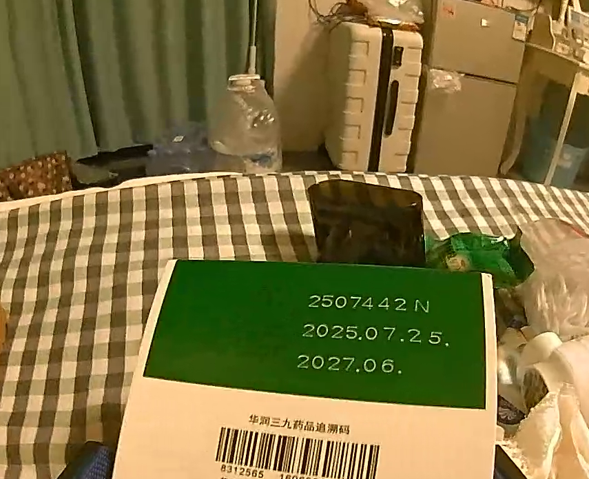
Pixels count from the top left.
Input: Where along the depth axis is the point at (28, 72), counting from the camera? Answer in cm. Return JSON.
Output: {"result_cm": 131}
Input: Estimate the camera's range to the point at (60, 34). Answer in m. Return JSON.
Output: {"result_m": 1.46}
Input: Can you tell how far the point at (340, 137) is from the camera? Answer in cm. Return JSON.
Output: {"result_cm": 154}
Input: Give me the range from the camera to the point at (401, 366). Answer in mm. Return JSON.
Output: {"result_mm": 88}
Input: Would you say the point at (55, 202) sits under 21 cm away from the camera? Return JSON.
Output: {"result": false}
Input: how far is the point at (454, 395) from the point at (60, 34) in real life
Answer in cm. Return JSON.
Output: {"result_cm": 196}
